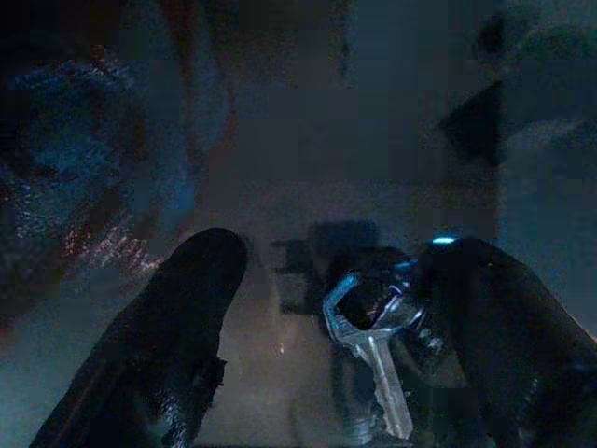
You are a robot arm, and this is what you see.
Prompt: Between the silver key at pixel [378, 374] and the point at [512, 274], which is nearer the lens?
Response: The point at [512, 274].

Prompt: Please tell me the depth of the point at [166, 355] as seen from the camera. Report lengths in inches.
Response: About 2.4 inches from the camera.

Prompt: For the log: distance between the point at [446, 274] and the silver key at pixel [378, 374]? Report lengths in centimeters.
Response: The distance is about 3.2 centimeters.

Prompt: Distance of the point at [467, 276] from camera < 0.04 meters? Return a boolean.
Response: False

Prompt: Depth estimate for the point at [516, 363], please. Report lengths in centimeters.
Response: That's 6.4 centimeters.

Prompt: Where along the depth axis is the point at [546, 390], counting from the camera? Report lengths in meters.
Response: Roughly 0.059 meters from the viewpoint.

